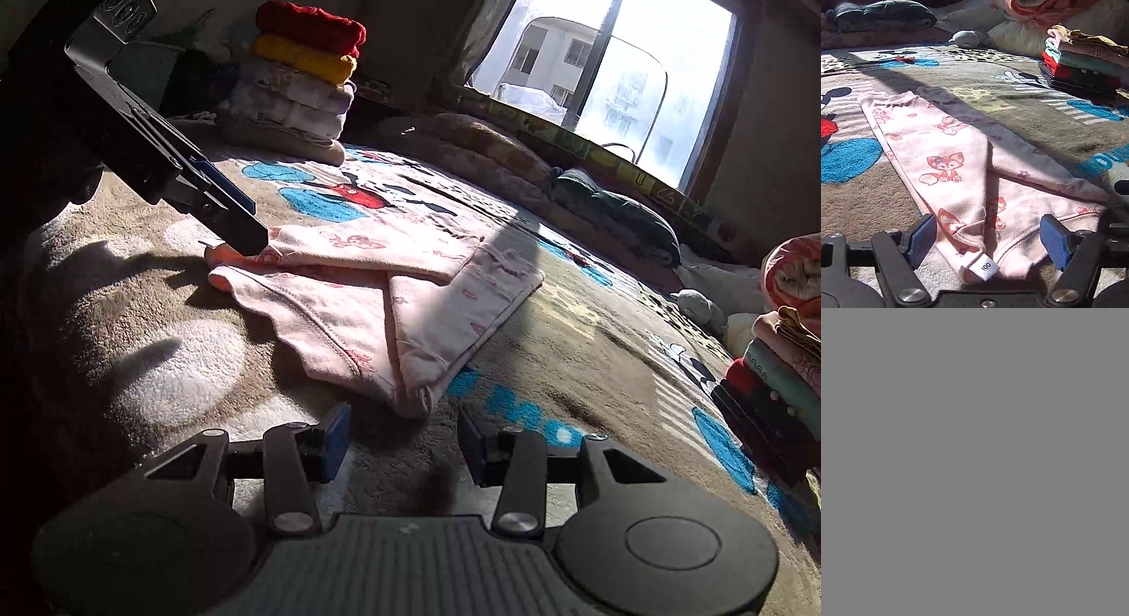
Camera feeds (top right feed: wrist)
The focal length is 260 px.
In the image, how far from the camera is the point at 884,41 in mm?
1153

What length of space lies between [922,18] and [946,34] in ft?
0.55

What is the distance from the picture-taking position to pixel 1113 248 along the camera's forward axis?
85 millimetres

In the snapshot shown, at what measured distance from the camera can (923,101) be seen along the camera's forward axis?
383mm

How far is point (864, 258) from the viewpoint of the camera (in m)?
0.09

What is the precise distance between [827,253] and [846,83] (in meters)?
0.53

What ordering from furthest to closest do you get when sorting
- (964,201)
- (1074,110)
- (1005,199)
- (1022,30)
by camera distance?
(1022,30) → (1074,110) → (1005,199) → (964,201)

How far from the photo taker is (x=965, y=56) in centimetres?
88.4

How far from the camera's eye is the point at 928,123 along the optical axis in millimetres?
334

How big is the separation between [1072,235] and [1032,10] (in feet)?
3.64

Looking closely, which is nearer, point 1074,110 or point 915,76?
point 1074,110

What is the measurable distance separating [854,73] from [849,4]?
35.48 inches

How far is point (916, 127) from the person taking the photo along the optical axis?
32.2cm

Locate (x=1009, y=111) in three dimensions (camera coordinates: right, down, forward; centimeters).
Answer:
(5.9, -7.2, 43.5)

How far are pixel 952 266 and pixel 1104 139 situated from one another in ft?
1.04

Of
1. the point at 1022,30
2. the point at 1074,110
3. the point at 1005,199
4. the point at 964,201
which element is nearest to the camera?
the point at 964,201

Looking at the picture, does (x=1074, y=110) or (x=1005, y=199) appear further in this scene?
(x=1074, y=110)

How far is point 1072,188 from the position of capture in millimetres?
241

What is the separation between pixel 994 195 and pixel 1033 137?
154 millimetres

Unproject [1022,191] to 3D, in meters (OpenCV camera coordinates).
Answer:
(0.045, 0.035, 0.239)

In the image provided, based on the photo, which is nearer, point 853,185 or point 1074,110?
point 853,185

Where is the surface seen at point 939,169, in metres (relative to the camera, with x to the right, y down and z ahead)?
(-0.033, 0.014, 0.240)

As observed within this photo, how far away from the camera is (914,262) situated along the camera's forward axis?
0.09 m
